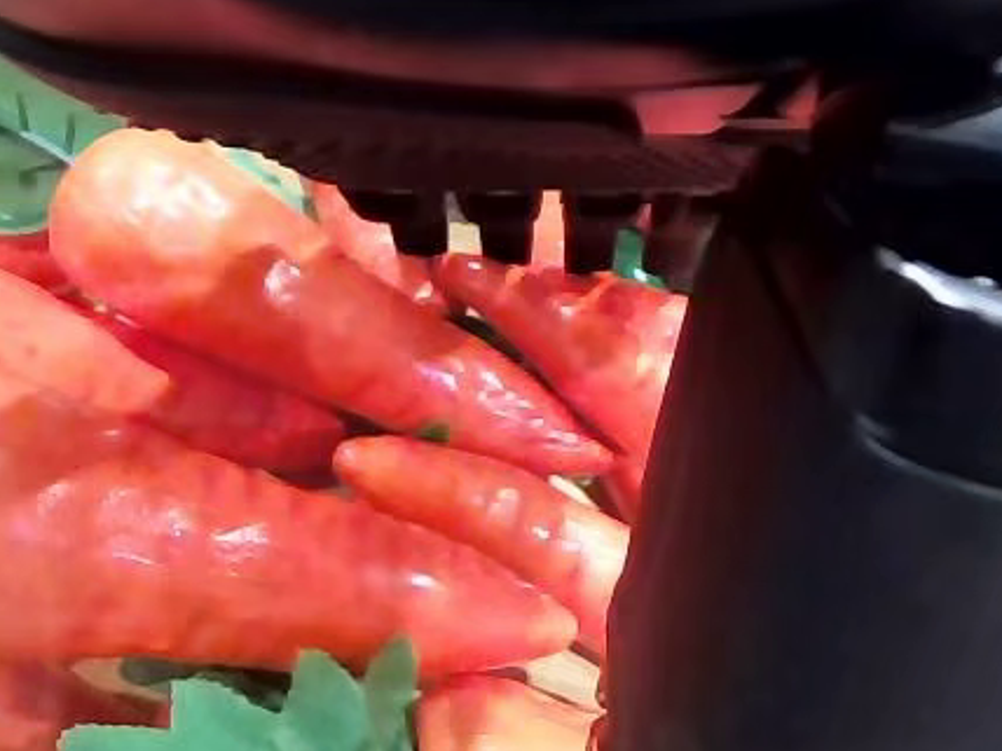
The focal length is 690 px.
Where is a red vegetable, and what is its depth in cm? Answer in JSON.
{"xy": [167, 232], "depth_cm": 13.6}
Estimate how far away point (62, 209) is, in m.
0.133
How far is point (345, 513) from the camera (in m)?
0.135
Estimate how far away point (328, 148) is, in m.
0.067
